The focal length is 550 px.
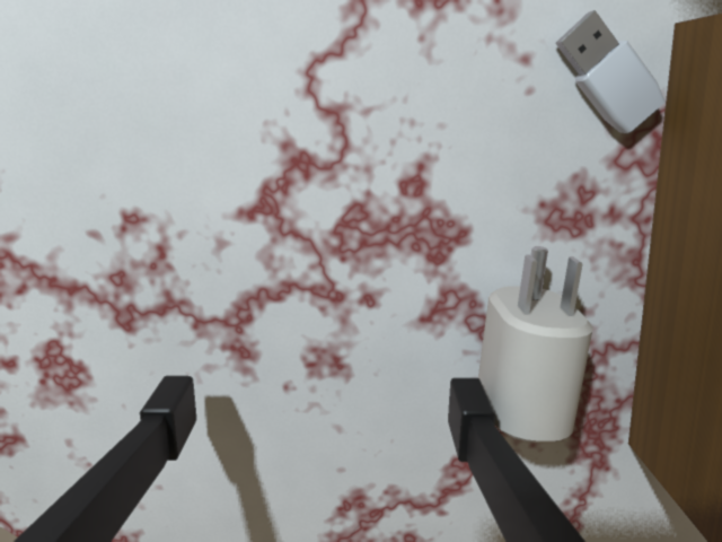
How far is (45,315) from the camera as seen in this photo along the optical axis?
18.0 centimetres

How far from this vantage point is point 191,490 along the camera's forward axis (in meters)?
0.20

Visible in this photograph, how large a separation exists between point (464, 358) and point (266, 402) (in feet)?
0.23

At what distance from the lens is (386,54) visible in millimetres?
159

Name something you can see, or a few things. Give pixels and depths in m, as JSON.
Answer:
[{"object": "charger", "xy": [535, 353], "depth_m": 0.149}, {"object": "USB stick", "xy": [610, 73], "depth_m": 0.155}]

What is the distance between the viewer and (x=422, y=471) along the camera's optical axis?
0.667 feet

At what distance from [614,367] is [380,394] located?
0.08m

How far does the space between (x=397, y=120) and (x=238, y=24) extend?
0.172 feet

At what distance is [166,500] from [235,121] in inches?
5.51

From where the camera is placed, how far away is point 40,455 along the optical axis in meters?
0.20

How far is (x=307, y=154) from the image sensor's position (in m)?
0.17

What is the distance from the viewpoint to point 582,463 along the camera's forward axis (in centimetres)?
20.4

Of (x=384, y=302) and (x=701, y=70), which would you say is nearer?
(x=701, y=70)

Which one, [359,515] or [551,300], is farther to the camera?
[359,515]

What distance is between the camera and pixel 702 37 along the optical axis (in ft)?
0.48

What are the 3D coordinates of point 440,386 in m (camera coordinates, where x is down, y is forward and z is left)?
(0.041, 0.193, -0.028)

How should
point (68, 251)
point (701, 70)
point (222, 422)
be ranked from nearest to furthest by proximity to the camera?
point (701, 70)
point (68, 251)
point (222, 422)

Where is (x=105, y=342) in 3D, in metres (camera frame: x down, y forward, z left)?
(0.024, 0.184, 0.085)
